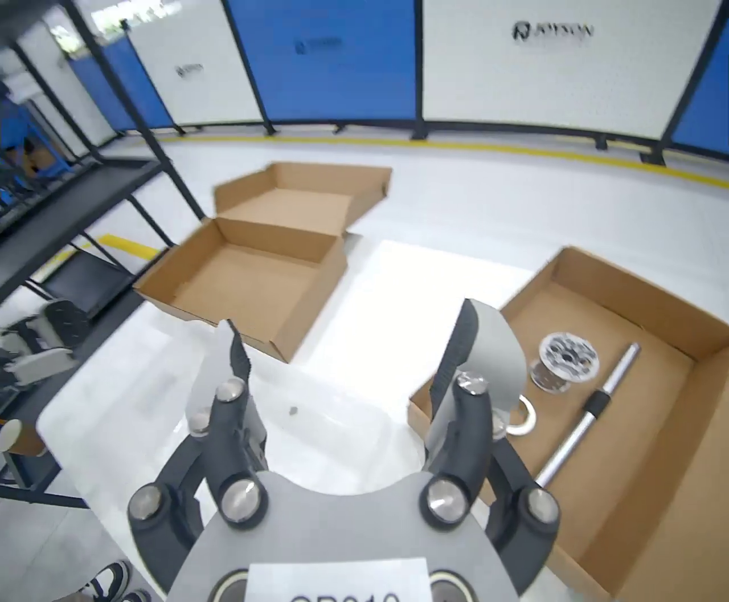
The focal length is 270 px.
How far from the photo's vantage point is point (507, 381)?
8.3 centimetres

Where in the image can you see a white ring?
(521, 422)

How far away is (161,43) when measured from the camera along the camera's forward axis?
6.604ft

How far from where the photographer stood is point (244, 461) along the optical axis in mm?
65

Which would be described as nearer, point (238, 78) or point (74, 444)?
point (74, 444)

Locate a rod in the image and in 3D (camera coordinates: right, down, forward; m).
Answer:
[593,408], at (0.253, 0.123, 0.275)

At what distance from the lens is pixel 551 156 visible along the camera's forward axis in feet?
4.931

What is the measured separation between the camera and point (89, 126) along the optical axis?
2.698m

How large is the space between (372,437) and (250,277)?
0.352 meters

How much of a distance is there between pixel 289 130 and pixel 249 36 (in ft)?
2.255

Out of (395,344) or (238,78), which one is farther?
(238,78)

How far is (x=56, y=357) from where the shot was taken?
0.808 feet

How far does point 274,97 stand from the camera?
1986 millimetres

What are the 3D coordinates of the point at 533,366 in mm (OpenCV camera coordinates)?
(212, 88, 319)

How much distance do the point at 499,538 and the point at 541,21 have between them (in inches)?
74.25

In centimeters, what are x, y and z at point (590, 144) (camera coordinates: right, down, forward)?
(137.5, -87.0, 148.7)

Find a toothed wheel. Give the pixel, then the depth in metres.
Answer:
(563,362), 0.275 metres

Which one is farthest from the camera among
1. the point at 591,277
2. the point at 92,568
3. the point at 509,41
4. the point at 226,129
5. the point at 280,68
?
the point at 226,129

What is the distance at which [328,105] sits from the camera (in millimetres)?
1866

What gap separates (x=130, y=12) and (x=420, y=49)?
2.431 meters
